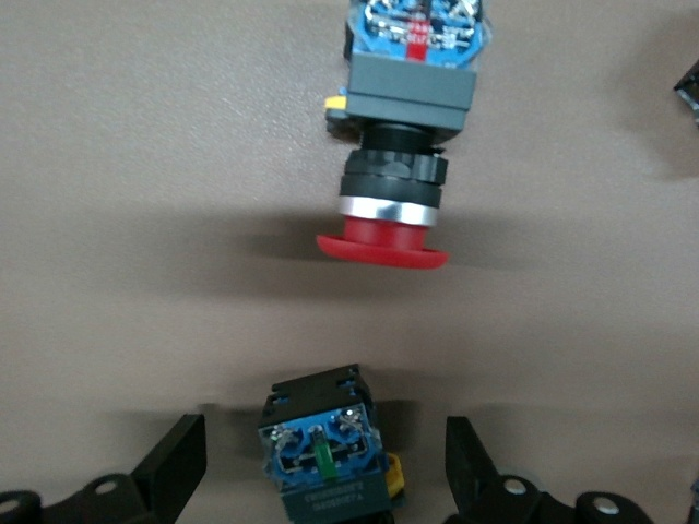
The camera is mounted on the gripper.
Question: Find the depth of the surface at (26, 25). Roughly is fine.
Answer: Around 5 inches.

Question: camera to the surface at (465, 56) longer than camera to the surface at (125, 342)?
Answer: no

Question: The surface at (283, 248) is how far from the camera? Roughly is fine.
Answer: Roughly 6 inches from the viewpoint.

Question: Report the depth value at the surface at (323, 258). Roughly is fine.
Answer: The depth is 6 inches.

